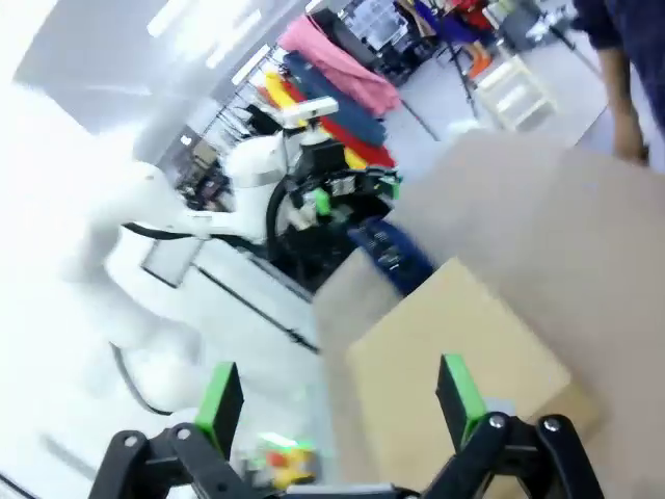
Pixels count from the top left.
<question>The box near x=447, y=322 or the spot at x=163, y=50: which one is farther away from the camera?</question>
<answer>the spot at x=163, y=50</answer>
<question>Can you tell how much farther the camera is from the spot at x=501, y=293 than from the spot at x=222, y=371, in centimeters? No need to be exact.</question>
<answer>about 32 centimetres</answer>
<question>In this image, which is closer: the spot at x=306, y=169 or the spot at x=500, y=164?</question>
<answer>the spot at x=306, y=169</answer>
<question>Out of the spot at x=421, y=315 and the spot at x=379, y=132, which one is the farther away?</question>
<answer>the spot at x=379, y=132</answer>
